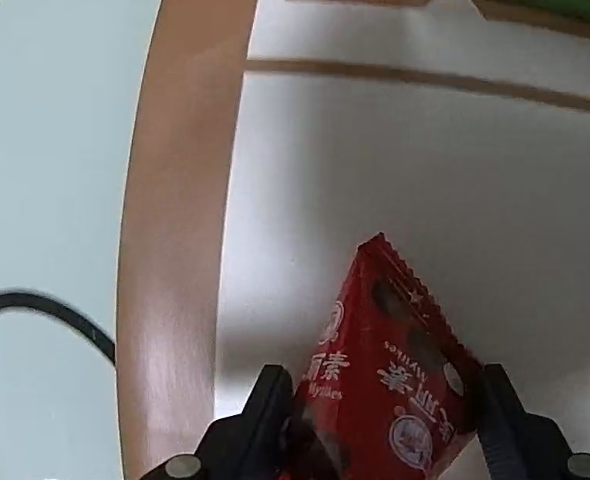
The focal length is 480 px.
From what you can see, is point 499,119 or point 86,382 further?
point 86,382

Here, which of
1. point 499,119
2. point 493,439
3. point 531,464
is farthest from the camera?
point 499,119

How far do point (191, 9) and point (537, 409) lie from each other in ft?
0.498

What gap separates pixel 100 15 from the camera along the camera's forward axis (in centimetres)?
13.6

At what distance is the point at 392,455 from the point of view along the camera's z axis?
88 mm

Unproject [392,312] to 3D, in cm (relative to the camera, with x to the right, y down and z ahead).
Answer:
(2.2, 1.6, 10.5)

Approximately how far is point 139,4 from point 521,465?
0.522 ft

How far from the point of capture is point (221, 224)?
0.126 metres

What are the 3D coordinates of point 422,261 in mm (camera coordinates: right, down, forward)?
(32, 6, 117)

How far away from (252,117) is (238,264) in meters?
0.039

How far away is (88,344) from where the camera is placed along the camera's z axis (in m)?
0.136

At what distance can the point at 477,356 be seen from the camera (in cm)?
11.4

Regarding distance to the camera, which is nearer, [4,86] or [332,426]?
[332,426]

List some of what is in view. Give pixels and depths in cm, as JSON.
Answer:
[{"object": "red snack packet", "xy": [389, 383], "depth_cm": 9.5}, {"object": "table", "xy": [570, 221], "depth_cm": 10.9}]

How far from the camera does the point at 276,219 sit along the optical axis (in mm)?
124

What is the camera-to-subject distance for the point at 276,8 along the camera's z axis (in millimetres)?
123

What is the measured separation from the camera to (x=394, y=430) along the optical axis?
0.091 meters

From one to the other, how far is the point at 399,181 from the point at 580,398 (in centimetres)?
7.9
